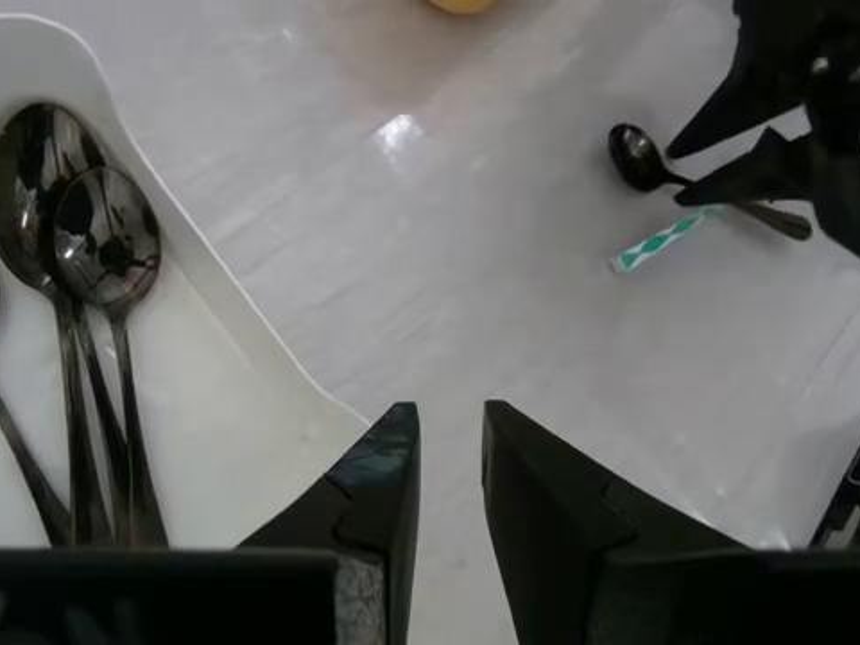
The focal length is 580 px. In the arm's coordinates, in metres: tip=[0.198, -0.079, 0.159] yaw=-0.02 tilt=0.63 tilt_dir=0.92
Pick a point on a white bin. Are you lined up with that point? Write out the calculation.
White bin: pixel (258, 387)
Where the gripper would land if it went straight down: (266, 420)
Offset right in the picture ~ -0.003 m
Offset up in the picture ~ 0.015 m
Picture right, in the arm's axes = (cos(yaw), sin(yaw)) = (cos(-0.02), sin(-0.02)) = (1.000, -0.020)
Picture up, in the arm's axes = (-sin(yaw), cos(yaw)) = (0.020, 1.000)
Move = offset right * picture right + offset up * picture up = -0.003 * (1.000, -0.020) + 0.015 * (0.020, 1.000) = (-0.003, 0.015) m
Goal = tip + move = (0.198, -0.079) + (-0.003, 0.015) = (0.195, -0.064) m
Distance to move = sqrt((-0.003)**2 + 0.015**2) = 0.015 m
Lined up (within 0.02 m)? 0.015 < 0.02, so yes
